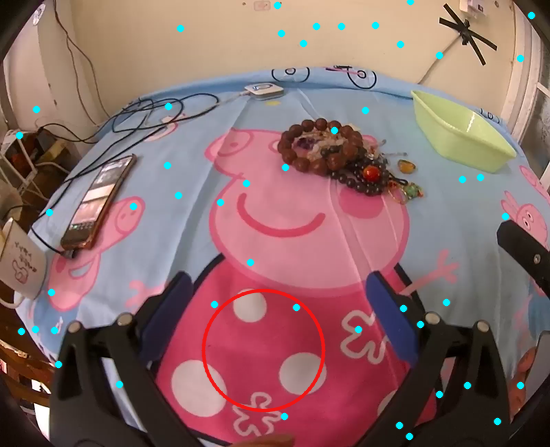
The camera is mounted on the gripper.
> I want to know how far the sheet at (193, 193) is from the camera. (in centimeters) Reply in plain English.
The range from the camera to the sheet at (193, 193) is 20.2 centimeters.
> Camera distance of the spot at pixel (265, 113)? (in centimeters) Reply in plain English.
The picture puts the spot at pixel (265, 113) at a depth of 30.9 centimeters.
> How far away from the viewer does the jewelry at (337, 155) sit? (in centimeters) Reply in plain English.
In this image, the depth of the jewelry at (337, 155) is roughly 19.2 centimeters.
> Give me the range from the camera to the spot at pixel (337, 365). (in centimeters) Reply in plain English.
As far as I can tell, the spot at pixel (337, 365) is 10.4 centimeters from the camera.
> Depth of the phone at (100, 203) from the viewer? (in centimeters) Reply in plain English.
In camera coordinates, the phone at (100, 203) has a depth of 20.2 centimeters.
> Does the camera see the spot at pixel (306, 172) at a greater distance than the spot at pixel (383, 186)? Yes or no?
Yes.
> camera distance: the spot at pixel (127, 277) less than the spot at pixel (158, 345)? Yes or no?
No.
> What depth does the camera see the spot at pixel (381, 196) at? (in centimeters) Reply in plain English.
The estimated depth of the spot at pixel (381, 196) from the camera is 18.3 centimeters.
